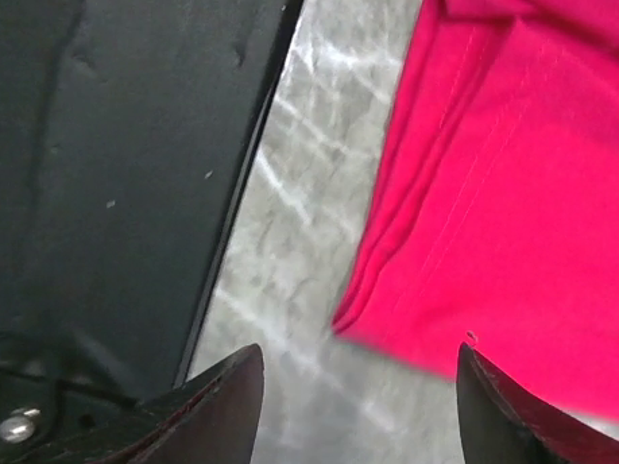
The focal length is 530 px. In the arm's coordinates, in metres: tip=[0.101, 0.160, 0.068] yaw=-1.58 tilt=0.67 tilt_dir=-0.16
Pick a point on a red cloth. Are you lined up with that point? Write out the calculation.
Red cloth: at (583, 215)
Spot straight below the gripper: (347, 315)
Gap right in the image ≈ 0.093 m
Gap up in the image ≈ 0.035 m
Image right, in the arm's axes = (cos(yaw), sin(yaw)) = (cos(-1.58), sin(-1.58)) = (-0.009, -1.000)
Image up, in the arm's axes = (-sin(yaw), cos(yaw)) = (1.000, -0.009)
Move = gap right × image right + gap up × image up = 0.093 × (-0.009, -1.000) + 0.035 × (1.000, -0.009) = (0.034, -0.093) m
New position = tip + move = (0.101, 0.160) + (0.034, -0.093) = (0.135, 0.067) m
Distance to move = √(0.034² + (-0.093)²) = 0.099 m
Lined up (within 0.02 m)? 0.099 ≥ 0.02, so no
